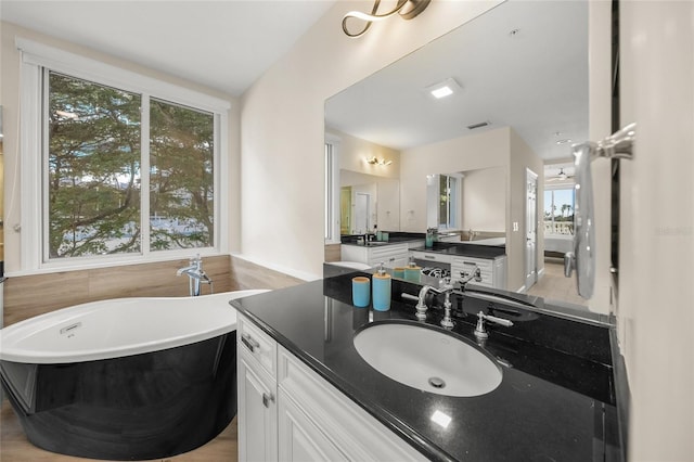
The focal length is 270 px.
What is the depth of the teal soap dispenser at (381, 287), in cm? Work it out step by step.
Endpoints: (381, 263), (381, 312)
Actual size ≈ 20.9 cm
Apparent size = 312 - 263 = 49 px
Depth = focal length × actual size / apparent size = 270 × 20.9 / 49 = 115.2 cm
